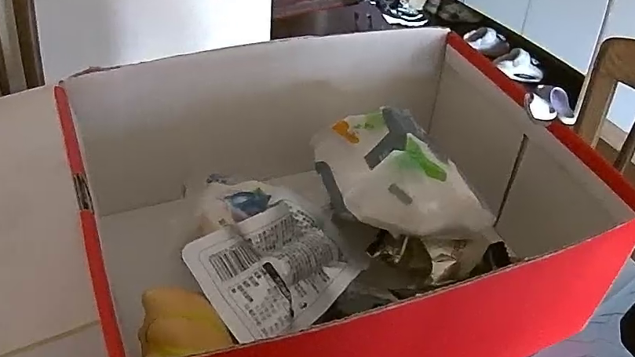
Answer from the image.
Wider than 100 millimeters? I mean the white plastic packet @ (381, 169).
no

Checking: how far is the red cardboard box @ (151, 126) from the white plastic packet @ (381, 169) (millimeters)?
~148 millimeters

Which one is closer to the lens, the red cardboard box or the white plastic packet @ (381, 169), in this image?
the white plastic packet

